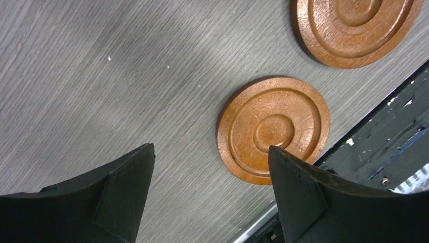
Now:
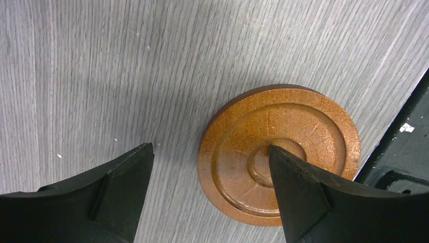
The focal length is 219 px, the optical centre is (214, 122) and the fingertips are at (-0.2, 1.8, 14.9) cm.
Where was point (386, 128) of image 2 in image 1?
[340, 137]
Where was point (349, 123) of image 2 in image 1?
[328, 121]
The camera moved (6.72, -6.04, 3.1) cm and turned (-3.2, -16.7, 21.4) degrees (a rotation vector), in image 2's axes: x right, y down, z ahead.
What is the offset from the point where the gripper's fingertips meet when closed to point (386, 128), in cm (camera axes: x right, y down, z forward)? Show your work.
In image 1: (340, 137)
Lens distortion: small
With the camera's turn undone = (340, 137) rotated by (3.2, 16.7, -21.4) degrees = (438, 54)
Disparity in y = 54 − 128 = -74 px
Pixels from centre = 54 − 122 = -68 px
Depth = (focal length × move down − pixels from centre × move ahead) ÷ disparity = (219 × (-6.04) − (-68) × 3.1) ÷ (-74) = (-1322.76 − (-210.8)) ÷ (-74) = -1111.96 ÷ (-74) = 15.0 cm
Right of the camera ≈ 12.0 cm
Down from the camera ≈ 0.4 cm
From the fingertips = (right, down, depth) − fingertips = (12.0, 0.4, 15.0) − (-0.2, 1.8, 14.9) = (12.2, -1.4, 0.1) cm
If I closed now, would that point be between the fingertips? no
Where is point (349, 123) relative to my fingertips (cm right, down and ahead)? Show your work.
In image 1: (328, 121)
Lens distortion: small
With the camera's turn undone = (328, 121) rotated by (3.2, 16.7, -21.4) degrees = (413, 42)
Disparity in y = 42 − 123 = -81 px
Pixels from centre = 42 − 122 = -80 px
Depth = (focal length × move down − pixels from centre × move ahead) ÷ disparity = (219 × (-6.04) − (-80) × 3.1) ÷ (-81) = (-1322.76 − (-248)) ÷ (-81) = -1074.76 ÷ (-81) = 13.3 cm
Right of the camera = (x − centre x) × depth ÷ focal length = (349 − 214) × 13.3 ÷ 219 = 8.2 cm
Down from the camera = (y − centre y) × depth ÷ focal length = (123 − 122) × 13.3 ÷ 219 = 0.1 cm
From the fingertips = (right, down, depth) − fingertips = (8.2, 0.1, 13.3) − (-0.2, 1.8, 14.9) = (8.4, -1.7, -1.6) cm
If I closed now, would that point be between the fingertips? no
